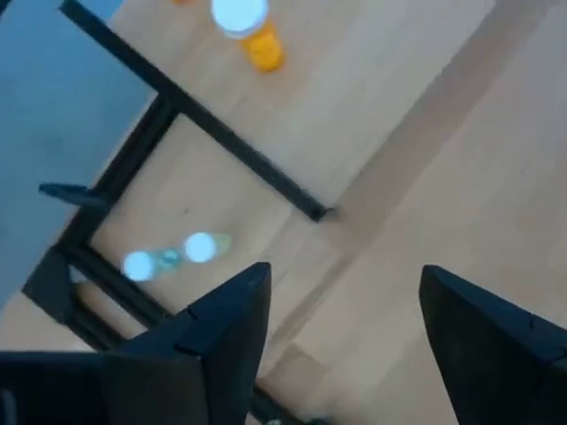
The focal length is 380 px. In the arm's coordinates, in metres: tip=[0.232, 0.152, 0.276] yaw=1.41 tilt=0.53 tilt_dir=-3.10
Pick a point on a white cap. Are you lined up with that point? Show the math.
White cap: pixel (234, 17)
Where the gripper would land: (355, 281)
Gap right in the image ≈ -0.052 m
Gap up in the image ≈ 0.123 m
Image right, in the arm's axes = (cos(yaw), sin(yaw)) = (cos(1.41), sin(1.41)) = (0.160, 0.987)
Image up, in the arm's axes = (-sin(yaw), cos(yaw)) = (-0.987, 0.160)
Move = gap right × image right + gap up × image up = -0.052 × (0.160, 0.987) + 0.123 × (-0.987, 0.160) = (-0.130, -0.032) m
Goal = tip + move = (0.232, 0.152) + (-0.130, -0.032) = (0.102, 0.120) m
Length of the move = √((-0.130)² + (-0.032)²) = 0.134 m
Lined up (within 0.02 m)? 0.134 ≥ 0.02, so no
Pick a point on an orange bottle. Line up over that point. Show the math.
Orange bottle: pixel (260, 43)
Where the gripper would land: (355, 281)
Gap right in the image ≈ -0.047 m
Gap up in the image ≈ 0.129 m
Image right, in the arm's axes = (cos(yaw), sin(yaw)) = (cos(1.41), sin(1.41)) = (0.160, 0.987)
Image up, in the arm's axes = (-sin(yaw), cos(yaw)) = (-0.987, 0.160)
Move = gap right × image right + gap up × image up = -0.047 × (0.160, 0.987) + 0.129 × (-0.987, 0.160) = (-0.135, -0.026) m
Goal = tip + move = (0.232, 0.152) + (-0.135, -0.026) = (0.097, 0.126) m
Length of the move = √((-0.135)² + (-0.026)²) = 0.137 m
Lined up already (within 0.02 m)? 0.137 ≥ 0.02, so no
